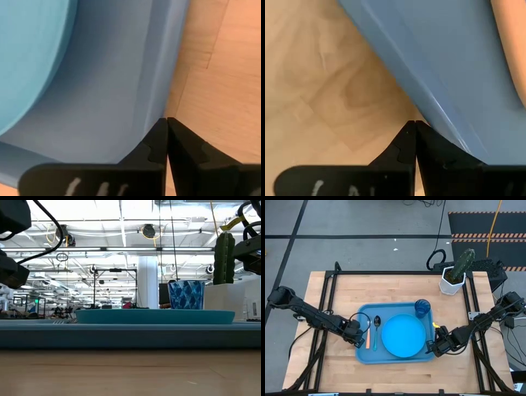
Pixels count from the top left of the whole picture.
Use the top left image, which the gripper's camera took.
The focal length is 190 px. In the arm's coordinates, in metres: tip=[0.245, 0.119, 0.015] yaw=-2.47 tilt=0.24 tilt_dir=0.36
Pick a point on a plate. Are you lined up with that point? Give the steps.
Plate: at (8, 56)
Where the gripper would land: (169, 111)
Offset right in the image: about -0.117 m
Offset up in the image: about 0.036 m
Image right, in the arm's axes = (cos(yaw), sin(yaw)) = (cos(-2.47), sin(-2.47)) = (-0.783, -0.622)
Image up, in the arm's axes = (-sin(yaw), cos(yaw)) = (0.622, -0.783)
Move = offset right * image right + offset up * image up = -0.117 * (-0.783, -0.622) + 0.036 * (0.622, -0.783) = (0.114, 0.045) m
New position = tip + move = (0.245, 0.119) + (0.114, 0.045) = (0.359, 0.164) m
Distance to move = sqrt(0.114^2 + 0.045^2) = 0.123 m
Lined up (within 0.02 m)? 0.123 >= 0.02, so no
